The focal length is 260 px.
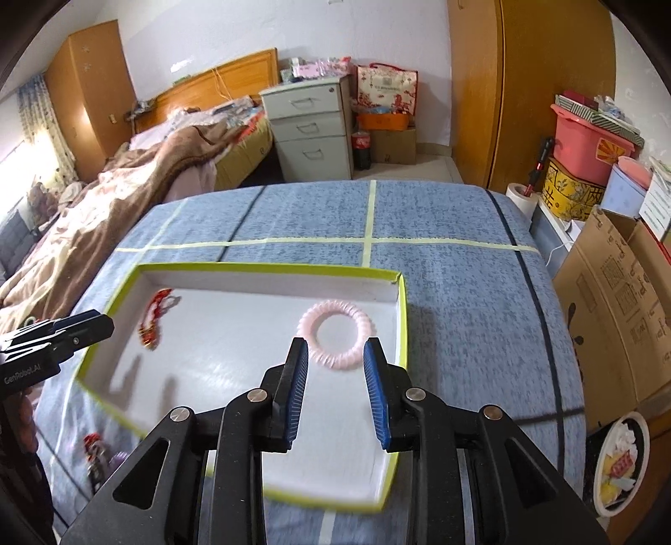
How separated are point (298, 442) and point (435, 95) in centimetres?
174.2

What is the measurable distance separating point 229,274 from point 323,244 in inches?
3.72

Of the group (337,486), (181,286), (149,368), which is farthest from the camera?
(181,286)

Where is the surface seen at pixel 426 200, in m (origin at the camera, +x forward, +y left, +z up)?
(0.276, -0.108, 0.095)

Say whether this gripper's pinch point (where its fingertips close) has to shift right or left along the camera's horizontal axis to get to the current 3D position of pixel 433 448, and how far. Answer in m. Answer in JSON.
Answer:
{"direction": "right", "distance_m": 0.025}

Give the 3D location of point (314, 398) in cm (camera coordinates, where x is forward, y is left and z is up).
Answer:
(15.4, 1.2, -7.5)

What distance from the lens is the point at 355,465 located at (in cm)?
12.3

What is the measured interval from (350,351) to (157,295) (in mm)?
202

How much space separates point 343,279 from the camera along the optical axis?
0.615 feet

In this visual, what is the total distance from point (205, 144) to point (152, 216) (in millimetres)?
775

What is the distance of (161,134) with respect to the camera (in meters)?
1.255

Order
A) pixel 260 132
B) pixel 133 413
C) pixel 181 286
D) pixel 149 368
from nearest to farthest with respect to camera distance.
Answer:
pixel 133 413, pixel 149 368, pixel 181 286, pixel 260 132

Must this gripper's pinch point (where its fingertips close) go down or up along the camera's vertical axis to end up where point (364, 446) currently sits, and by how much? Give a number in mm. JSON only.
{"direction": "down", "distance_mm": 61}

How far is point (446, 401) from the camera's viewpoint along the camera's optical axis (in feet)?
0.459

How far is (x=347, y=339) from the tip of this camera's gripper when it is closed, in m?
0.051

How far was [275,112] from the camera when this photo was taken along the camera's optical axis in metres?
1.040

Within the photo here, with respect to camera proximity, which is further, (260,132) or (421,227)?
(260,132)

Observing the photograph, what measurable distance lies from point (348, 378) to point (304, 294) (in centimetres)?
7.6

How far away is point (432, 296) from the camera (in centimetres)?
19.5

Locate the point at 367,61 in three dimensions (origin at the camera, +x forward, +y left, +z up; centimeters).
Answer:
(108.5, -19.6, 128.5)

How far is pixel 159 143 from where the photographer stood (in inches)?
43.67

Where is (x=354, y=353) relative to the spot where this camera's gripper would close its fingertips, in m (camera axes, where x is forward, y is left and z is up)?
(0.039, -0.013, -0.011)

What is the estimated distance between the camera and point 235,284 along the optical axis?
21.4 cm

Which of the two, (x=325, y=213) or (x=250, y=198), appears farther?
(x=250, y=198)

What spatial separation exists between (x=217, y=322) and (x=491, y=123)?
99.0 centimetres

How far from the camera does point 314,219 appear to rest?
27.7 cm

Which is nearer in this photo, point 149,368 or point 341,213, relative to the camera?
point 149,368
